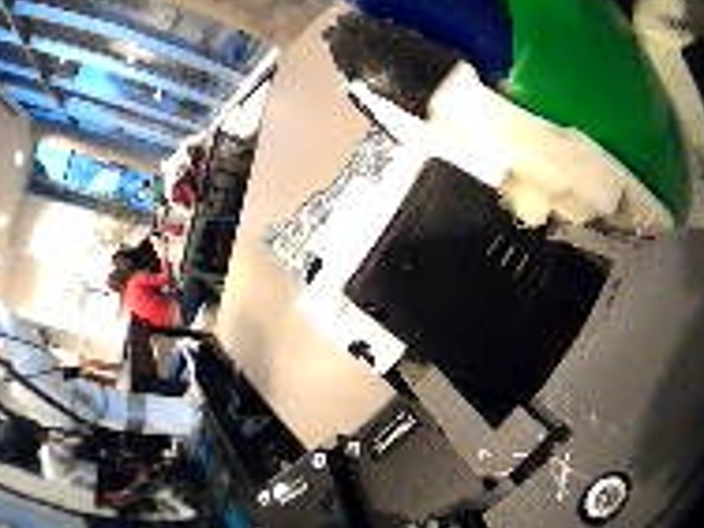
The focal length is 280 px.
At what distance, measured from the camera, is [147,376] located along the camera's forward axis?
78.3cm

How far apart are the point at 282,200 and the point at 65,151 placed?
6245mm

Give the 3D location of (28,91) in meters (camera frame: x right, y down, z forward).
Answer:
(-4.973, -2.533, 1.957)

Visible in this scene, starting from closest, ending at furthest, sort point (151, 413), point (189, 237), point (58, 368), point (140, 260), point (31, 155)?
point (58, 368) → point (151, 413) → point (189, 237) → point (140, 260) → point (31, 155)

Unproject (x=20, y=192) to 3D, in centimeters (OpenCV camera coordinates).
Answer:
(-623.7, -103.1, 291.4)

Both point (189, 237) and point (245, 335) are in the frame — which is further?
point (189, 237)

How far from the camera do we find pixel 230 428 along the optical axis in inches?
20.48

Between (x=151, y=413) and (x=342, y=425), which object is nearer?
(x=342, y=425)

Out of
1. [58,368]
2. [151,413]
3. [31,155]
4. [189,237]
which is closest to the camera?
[58,368]

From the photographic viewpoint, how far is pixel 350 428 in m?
0.351

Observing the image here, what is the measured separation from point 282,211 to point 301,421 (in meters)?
0.403

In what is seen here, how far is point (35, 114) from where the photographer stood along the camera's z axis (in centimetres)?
261.2

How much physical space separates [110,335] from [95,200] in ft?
9.268

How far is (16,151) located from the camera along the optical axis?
2.508 meters

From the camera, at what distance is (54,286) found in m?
3.575

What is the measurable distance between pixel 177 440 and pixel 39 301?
6.089m

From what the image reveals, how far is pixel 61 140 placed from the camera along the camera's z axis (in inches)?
127.49

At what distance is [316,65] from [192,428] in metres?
0.936

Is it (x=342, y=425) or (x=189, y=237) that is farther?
(x=189, y=237)

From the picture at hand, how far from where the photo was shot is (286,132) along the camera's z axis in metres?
0.654

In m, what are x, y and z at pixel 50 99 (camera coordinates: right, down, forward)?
(-4.761, -2.512, 2.341)

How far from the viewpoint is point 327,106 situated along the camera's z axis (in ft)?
1.718

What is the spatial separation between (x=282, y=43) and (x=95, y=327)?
5.976 m
